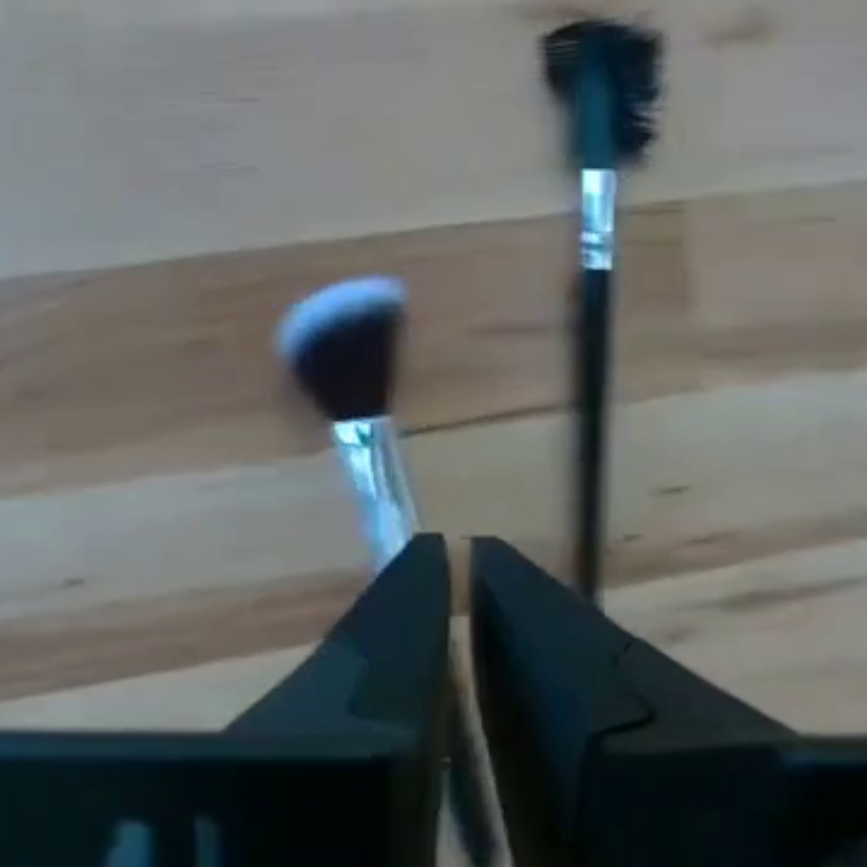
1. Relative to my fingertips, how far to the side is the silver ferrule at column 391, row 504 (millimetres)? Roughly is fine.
left by 12
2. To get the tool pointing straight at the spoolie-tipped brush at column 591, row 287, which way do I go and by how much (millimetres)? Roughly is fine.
right by 31 / up by 29
